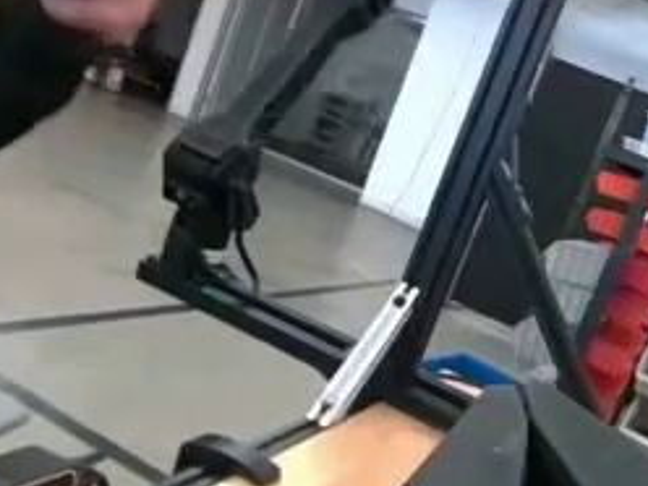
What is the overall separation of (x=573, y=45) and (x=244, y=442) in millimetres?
4664

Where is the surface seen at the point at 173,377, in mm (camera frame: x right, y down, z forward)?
(-469, 433, 2793)

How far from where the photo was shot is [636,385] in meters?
2.237

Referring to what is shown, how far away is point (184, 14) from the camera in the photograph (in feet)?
17.887

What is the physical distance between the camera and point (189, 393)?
2715 millimetres

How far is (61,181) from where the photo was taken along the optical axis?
4679 mm

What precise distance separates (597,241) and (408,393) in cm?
201.0

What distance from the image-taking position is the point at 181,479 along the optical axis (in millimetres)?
511

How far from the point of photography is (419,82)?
17.194 feet

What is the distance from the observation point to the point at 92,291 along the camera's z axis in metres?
3.261

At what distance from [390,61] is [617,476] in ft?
17.276

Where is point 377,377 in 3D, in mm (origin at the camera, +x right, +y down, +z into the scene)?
(49, 118, 740)

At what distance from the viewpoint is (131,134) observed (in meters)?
5.560

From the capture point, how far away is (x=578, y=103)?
373.8cm

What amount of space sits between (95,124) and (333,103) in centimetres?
152.7

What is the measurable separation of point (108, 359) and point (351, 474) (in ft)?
7.525

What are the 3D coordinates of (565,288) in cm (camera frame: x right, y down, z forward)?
(76.1, 14.3, 258.9)

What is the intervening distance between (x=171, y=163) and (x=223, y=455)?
0.379 meters
